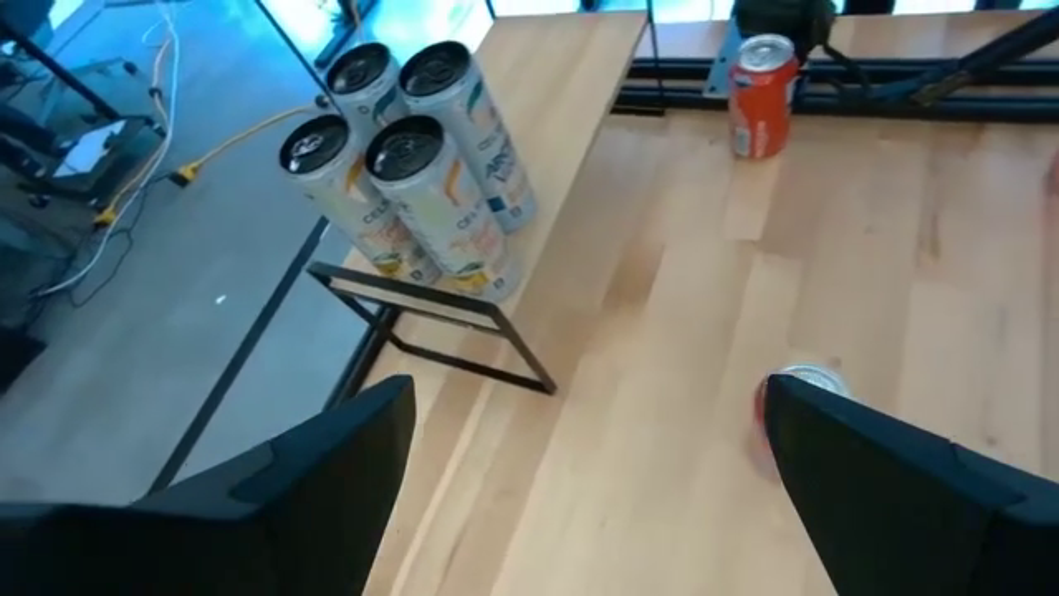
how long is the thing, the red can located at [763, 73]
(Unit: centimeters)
It comes to about 12.5 cm.
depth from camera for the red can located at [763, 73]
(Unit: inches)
Approximately 20.5 in.
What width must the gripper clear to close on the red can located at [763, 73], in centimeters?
Looks like 6.1 cm.
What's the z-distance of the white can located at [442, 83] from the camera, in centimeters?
It's 35.6 cm away.
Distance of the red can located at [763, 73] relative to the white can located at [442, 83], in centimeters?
About 34.0 cm, straight-line.
